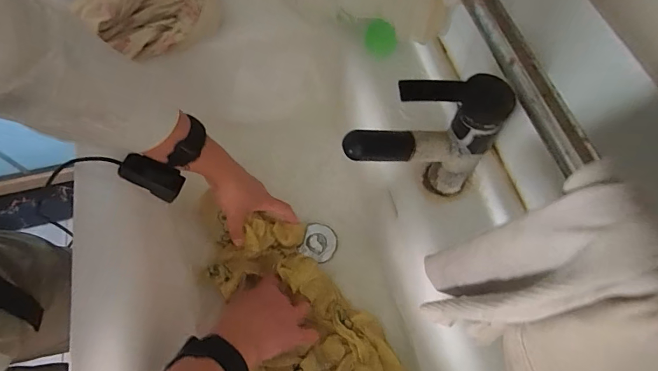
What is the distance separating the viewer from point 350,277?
1.784 ft

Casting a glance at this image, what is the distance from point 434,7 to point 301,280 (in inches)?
13.66

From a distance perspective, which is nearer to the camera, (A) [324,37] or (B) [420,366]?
(B) [420,366]

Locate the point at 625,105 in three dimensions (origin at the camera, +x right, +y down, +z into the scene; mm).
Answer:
(214, -58, 276)

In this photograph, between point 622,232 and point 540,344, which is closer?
point 622,232

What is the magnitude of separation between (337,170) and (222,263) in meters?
0.221

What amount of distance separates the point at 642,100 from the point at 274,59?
1.541 feet

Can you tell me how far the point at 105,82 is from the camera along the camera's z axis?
1.105ft

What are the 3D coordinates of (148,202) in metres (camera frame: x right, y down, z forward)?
(-0.230, 0.022, 0.488)

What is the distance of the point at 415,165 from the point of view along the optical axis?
47.6 cm

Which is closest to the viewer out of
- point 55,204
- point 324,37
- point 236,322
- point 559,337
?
point 559,337

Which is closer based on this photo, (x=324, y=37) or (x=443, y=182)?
(x=443, y=182)

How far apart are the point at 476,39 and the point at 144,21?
17.62 inches

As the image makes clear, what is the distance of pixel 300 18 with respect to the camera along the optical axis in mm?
562

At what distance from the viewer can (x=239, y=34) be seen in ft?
1.948

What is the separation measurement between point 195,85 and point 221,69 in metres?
0.051

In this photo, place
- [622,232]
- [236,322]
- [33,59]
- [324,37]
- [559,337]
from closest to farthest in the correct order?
[622,232] < [559,337] < [33,59] < [236,322] < [324,37]

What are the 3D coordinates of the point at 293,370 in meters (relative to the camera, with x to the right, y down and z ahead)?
(-0.043, 0.223, 0.463)

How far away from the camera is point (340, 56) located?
0.559m

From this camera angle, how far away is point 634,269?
6.26 inches

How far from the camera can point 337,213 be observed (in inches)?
22.85

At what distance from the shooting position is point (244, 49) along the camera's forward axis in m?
0.600

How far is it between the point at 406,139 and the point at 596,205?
192 mm
